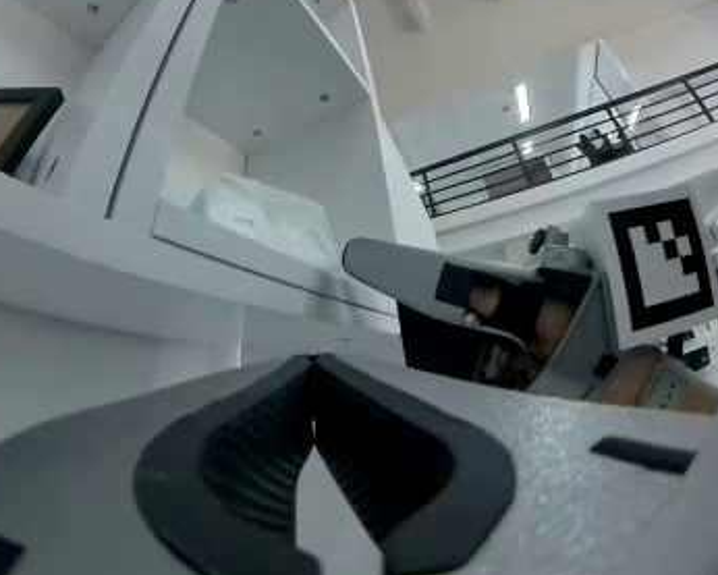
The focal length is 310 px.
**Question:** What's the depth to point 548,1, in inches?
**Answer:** roughly 118.6in

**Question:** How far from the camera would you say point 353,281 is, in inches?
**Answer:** roughly 8.7in

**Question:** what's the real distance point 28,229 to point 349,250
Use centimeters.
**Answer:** roughly 15.7cm

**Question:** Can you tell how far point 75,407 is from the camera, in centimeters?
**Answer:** roughly 23.2cm

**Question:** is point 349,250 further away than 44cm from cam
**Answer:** no

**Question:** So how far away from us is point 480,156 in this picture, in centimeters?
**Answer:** roughly 381.0cm

